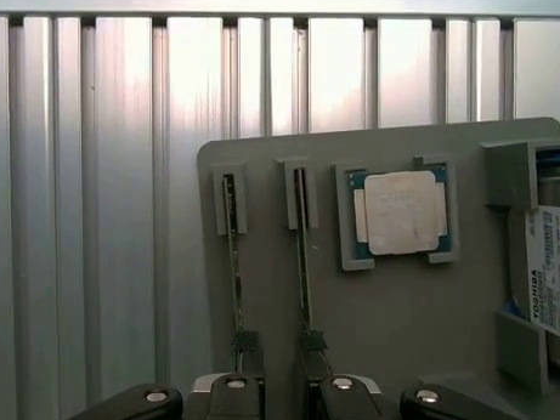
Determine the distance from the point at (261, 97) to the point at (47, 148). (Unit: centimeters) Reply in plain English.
It's about 12.4 cm.

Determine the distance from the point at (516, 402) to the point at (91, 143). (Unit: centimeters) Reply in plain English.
It's about 28.4 cm.

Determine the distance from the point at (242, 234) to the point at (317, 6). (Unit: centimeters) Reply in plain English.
It's about 13.6 cm.

